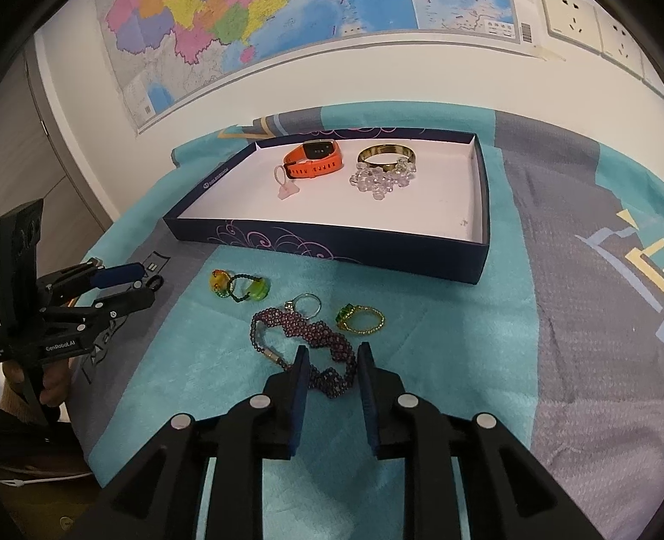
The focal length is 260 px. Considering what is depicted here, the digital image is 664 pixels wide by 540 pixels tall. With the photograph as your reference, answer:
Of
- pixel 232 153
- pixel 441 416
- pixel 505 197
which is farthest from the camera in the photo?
pixel 232 153

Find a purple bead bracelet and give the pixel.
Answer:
(305, 335)

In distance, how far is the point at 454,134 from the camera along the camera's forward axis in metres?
0.231

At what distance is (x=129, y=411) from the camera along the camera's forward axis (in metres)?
0.124

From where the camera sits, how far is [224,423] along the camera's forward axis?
6.1cm

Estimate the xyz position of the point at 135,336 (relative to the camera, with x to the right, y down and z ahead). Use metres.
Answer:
(-0.171, 0.054, 0.173)

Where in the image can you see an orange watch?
(315, 160)

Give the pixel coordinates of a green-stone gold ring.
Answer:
(360, 320)

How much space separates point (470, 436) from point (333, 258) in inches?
5.36

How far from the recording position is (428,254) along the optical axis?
137 mm

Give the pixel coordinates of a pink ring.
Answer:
(288,188)

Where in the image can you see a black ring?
[154, 284]

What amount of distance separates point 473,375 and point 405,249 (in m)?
0.076

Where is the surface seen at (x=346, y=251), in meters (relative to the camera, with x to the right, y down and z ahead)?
(0.009, -0.011, 0.164)

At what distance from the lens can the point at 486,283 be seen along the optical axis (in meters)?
0.136

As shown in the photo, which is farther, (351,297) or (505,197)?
(505,197)

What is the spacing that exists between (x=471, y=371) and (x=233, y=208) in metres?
0.267

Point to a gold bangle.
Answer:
(388, 158)

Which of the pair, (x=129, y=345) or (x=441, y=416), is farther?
(x=129, y=345)

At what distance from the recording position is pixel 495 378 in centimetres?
9.9

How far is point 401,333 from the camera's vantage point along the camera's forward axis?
13.0 centimetres

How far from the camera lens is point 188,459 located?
4.8 cm

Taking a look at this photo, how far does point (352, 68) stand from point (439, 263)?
0.332 m
